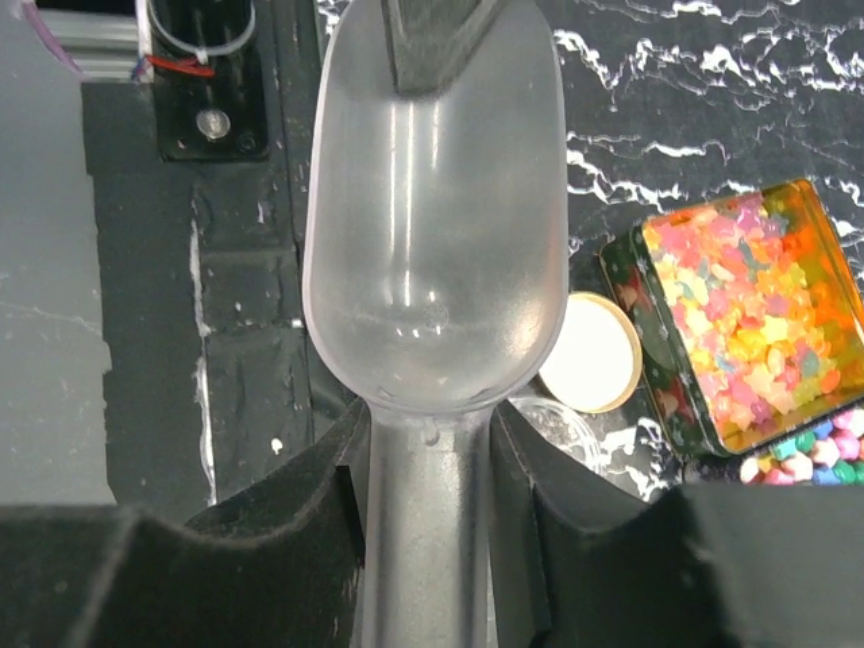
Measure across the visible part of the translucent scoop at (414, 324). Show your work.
Physical size: about 5.3 cm
Endpoints: (308, 324), (559, 324)
Apparent size = 559 - 308 = 251 px
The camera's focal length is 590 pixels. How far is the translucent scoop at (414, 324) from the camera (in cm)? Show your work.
Depth = focal length * physical size / apparent size = 590 * 5.3 / 251 = 12.5 cm
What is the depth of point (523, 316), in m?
0.126
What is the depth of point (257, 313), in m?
0.374
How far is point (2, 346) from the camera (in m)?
0.329
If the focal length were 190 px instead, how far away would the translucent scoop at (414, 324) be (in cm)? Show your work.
Depth = focal length * physical size / apparent size = 190 * 5.3 / 251 = 4.0 cm
